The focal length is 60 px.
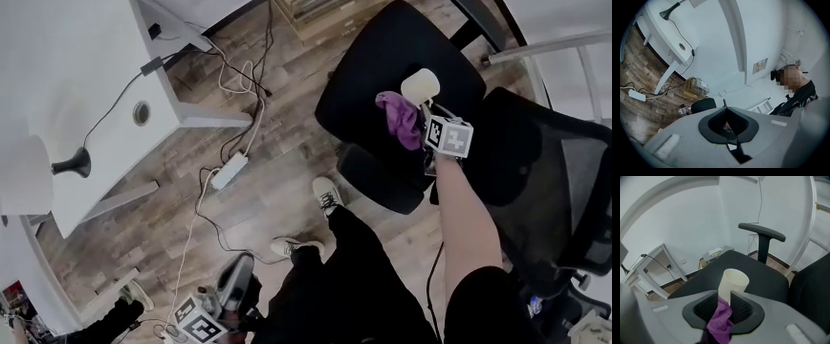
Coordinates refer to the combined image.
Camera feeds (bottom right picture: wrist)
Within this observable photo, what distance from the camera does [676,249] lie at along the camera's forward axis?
0.686 meters

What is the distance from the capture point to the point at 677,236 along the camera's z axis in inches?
24.34

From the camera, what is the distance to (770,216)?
2.190 ft

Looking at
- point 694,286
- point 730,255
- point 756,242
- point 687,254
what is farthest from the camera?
point 756,242

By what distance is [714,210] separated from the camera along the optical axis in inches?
25.37

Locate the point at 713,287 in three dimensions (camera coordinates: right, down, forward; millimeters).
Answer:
(-47, 111, 223)

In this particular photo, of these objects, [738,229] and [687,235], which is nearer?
[687,235]

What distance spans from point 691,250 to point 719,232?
501mm

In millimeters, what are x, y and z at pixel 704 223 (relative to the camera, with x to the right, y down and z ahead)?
(-271, -485, 693)

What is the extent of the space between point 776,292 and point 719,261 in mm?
317

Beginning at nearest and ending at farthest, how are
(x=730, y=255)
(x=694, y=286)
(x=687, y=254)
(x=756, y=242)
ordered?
(x=694, y=286), (x=730, y=255), (x=687, y=254), (x=756, y=242)

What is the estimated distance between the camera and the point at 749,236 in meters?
0.960

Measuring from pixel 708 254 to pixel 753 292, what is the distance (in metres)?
0.738

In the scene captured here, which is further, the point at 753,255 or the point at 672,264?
the point at 753,255

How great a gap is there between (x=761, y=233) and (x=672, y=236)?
0.945 meters

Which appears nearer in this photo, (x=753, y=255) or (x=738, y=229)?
(x=738, y=229)

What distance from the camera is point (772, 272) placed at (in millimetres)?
229

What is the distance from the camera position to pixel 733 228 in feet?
2.716

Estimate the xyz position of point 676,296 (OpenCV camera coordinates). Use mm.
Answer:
(-232, 172, 198)

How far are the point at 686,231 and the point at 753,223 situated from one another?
1041 millimetres

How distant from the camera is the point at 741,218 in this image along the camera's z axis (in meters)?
0.780

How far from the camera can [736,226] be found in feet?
2.708

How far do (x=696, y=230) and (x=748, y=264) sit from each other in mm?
774
